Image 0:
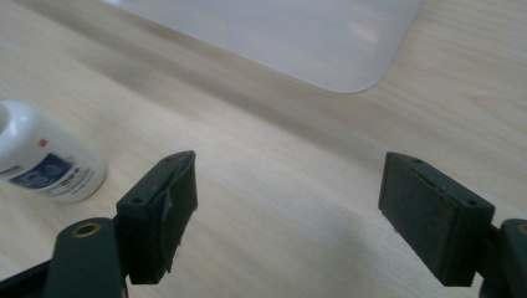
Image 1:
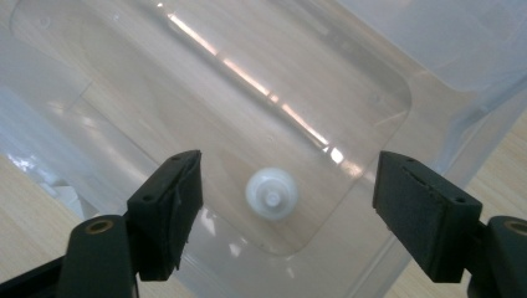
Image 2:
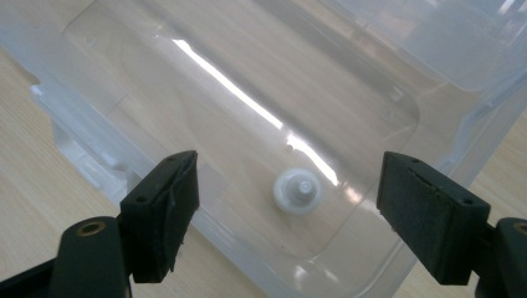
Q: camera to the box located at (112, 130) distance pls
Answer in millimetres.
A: 134 mm
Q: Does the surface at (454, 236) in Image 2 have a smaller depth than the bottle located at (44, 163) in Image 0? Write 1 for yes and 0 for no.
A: 1
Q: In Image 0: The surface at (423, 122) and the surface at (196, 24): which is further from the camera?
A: the surface at (196, 24)
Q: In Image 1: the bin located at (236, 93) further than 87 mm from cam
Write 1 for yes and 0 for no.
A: 1
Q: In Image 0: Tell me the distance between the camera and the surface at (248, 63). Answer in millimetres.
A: 177 mm
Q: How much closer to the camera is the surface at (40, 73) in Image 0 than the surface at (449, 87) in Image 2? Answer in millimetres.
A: 46 mm
